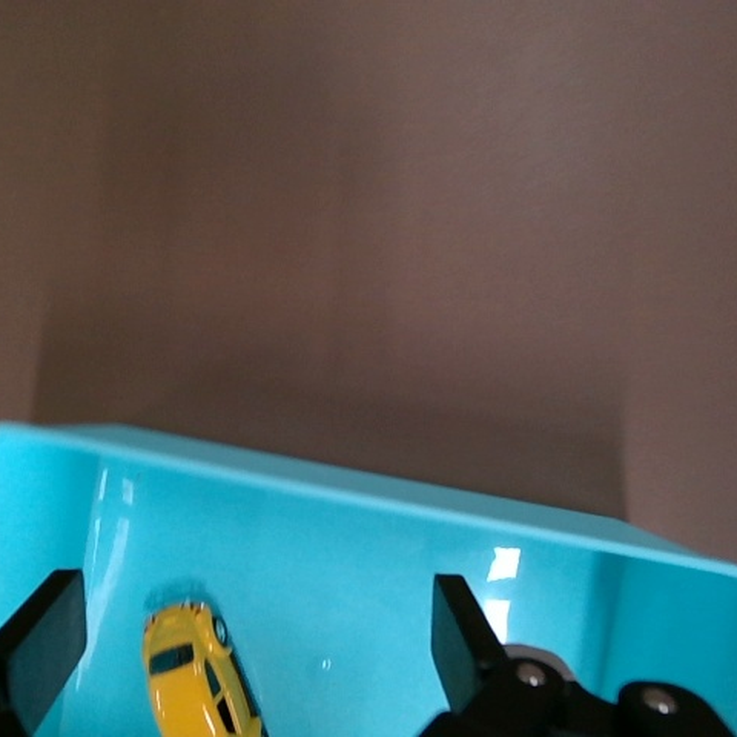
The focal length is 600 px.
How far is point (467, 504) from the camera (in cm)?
27.6
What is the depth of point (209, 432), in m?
0.340
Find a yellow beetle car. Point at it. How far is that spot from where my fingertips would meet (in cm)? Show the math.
Where the fingertips would meet: pixel (264, 587), depth ~ 16.4 cm
Yellow beetle car: pixel (198, 691), depth ~ 30.9 cm
Forward = object depth - fingertip depth = 30.9 - 16.4 = 14.5 cm
Right of the fingertips ~ -4.4 cm
Down from the fingertips ~ 10.8 cm
Total distance = sqrt(forward**2 + right**2 + down**2) = sqrt(14.5**2 + (-4.4)**2 + 10.8**2) = 18.6 cm
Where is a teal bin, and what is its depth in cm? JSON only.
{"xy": [315, 556], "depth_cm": 33.1}
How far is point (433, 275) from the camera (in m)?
0.322
